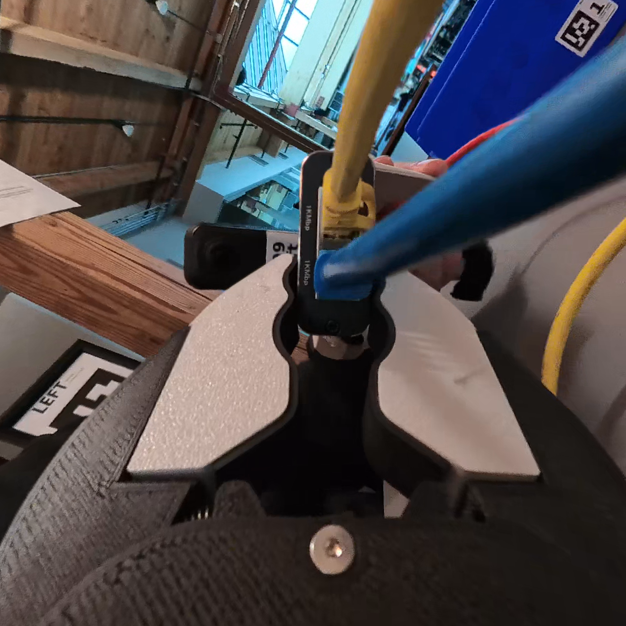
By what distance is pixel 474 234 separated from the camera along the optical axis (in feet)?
0.146

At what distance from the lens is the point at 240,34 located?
4641mm

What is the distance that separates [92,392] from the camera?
2.594ft

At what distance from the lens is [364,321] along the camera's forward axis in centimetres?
11.4

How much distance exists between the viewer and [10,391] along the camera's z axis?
3.626m

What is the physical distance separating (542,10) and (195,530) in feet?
1.324

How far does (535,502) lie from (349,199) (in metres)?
0.074

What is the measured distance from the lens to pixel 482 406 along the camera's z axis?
74mm

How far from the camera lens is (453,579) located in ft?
0.161

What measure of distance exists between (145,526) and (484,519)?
2.00 inches

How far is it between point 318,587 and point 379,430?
1.13 inches

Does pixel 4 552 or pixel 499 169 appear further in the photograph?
pixel 4 552

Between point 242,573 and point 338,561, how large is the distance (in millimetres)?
13

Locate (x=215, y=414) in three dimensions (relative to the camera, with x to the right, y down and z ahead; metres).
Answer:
(-0.018, 0.019, 0.075)

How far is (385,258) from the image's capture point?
6.3 centimetres

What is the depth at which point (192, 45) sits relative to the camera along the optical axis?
4.648 metres

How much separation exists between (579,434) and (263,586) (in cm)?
5.9

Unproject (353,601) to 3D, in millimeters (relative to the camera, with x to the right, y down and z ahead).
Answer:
(5, 34, 48)

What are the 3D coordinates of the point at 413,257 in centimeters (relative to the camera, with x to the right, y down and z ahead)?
(1.6, -0.9, 5.7)
